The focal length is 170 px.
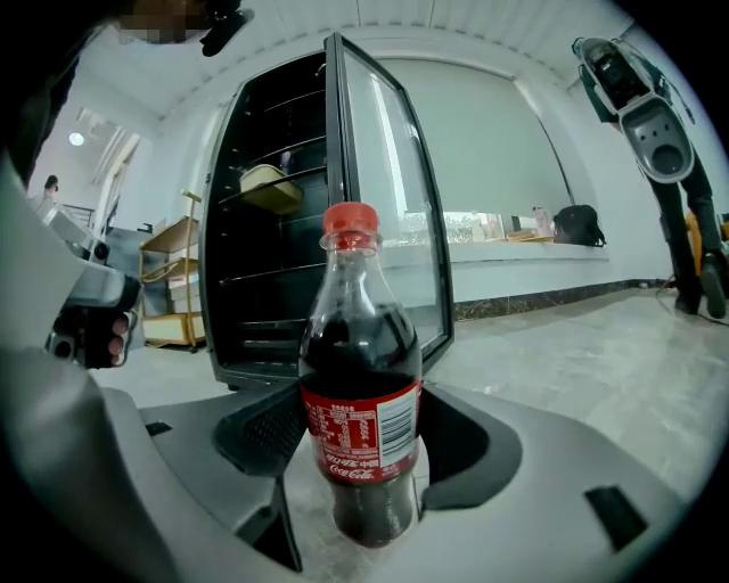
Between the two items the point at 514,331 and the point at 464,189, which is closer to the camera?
the point at 514,331

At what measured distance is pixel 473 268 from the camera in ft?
2.49

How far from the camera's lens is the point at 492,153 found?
35.59 inches

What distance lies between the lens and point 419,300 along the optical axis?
1.340ft

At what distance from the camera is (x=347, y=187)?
24.6 centimetres

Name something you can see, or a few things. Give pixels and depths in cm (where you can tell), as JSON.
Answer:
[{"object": "tall black fridge", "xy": [275, 229]}, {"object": "yellowish container", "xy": [268, 178], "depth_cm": 31.5}, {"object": "grey marbled stone floor", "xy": [568, 341]}]

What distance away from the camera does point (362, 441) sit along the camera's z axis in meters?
0.07

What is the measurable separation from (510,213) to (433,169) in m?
0.93

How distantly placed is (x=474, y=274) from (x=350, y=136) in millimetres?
787

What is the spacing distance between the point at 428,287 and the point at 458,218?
0.81 metres

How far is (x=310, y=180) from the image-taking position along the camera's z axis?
23.16 inches

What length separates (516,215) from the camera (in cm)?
92.8

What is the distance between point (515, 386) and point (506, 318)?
62.7 centimetres

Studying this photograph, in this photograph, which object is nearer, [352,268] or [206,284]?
[352,268]

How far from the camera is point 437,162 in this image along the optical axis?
93.5 cm

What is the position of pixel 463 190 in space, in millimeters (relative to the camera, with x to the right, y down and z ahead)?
(634, -675, 936)

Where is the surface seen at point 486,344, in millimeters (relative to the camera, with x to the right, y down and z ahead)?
(389, 162, 474)

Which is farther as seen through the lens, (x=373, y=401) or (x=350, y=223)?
(x=350, y=223)
